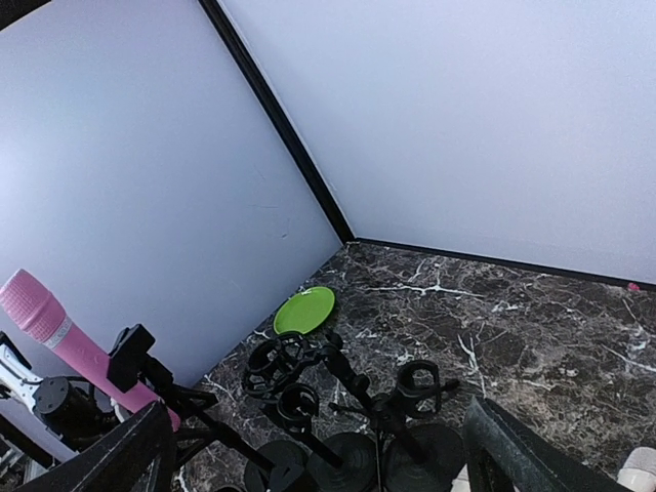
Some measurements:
**How far forward of the tool tip is the pink microphone, along the tool axis in mm? Format: JSON**
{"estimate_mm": 122}

**I'm aiming for the pink microphone: left or right from here? Format: JSON**
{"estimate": "left"}

